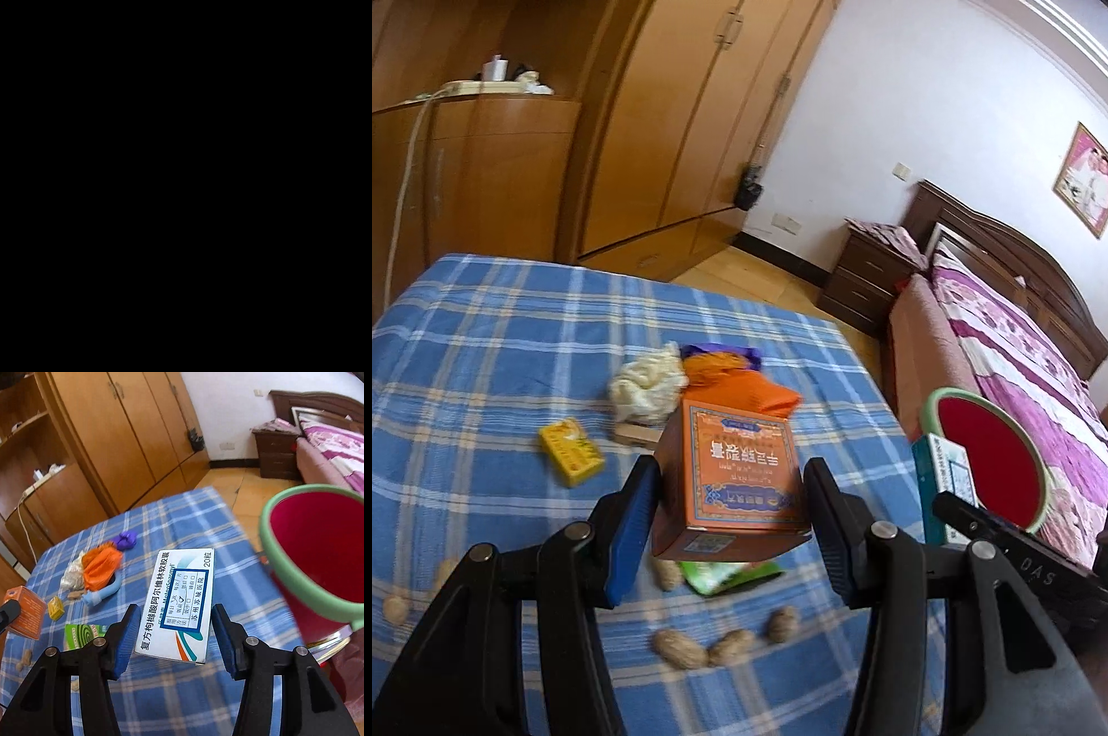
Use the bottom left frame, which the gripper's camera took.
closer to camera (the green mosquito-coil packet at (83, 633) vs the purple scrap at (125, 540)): The green mosquito-coil packet
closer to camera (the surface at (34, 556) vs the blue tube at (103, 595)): The blue tube at (103, 595)
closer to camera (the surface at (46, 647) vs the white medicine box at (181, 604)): The white medicine box at (181, 604)
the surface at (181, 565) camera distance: 13.2 cm
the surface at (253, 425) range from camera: 141.1 cm
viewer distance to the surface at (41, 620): 13.7 cm
